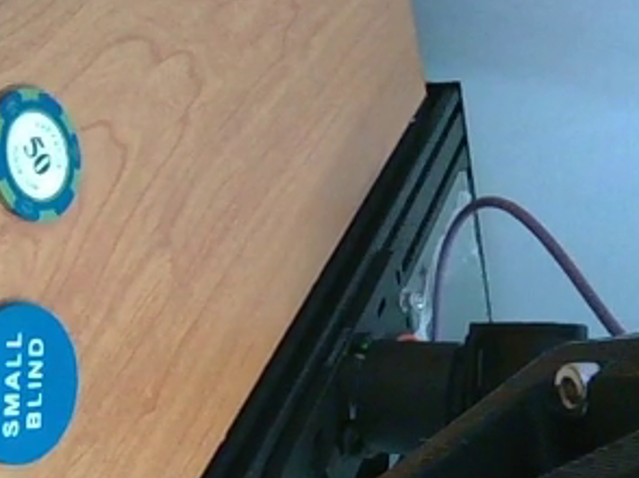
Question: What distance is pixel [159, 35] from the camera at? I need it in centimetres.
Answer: It's about 32 centimetres away.

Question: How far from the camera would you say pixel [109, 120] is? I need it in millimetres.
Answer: 291 millimetres.

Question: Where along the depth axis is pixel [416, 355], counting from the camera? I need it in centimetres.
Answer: About 45 centimetres.

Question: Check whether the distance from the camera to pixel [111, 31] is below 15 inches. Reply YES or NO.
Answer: YES

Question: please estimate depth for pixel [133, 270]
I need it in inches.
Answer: I'd say 12 inches.

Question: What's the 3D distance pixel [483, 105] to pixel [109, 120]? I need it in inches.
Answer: Close to 18 inches.

